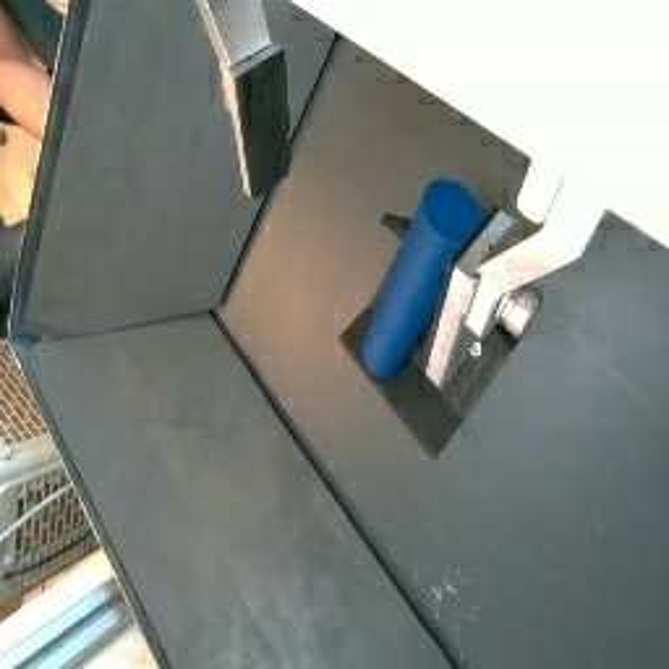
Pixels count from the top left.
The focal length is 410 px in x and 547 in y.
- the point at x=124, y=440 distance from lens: 46.2cm
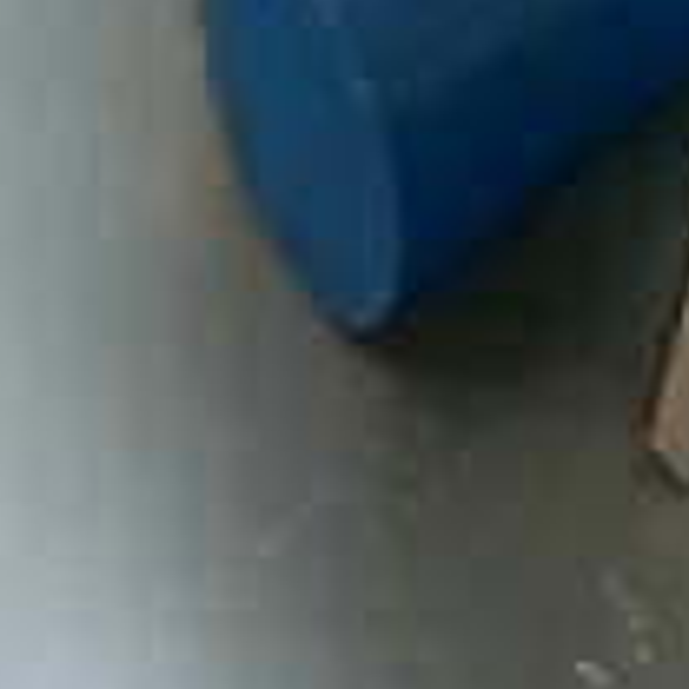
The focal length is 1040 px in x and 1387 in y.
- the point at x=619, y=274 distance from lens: 14.4cm
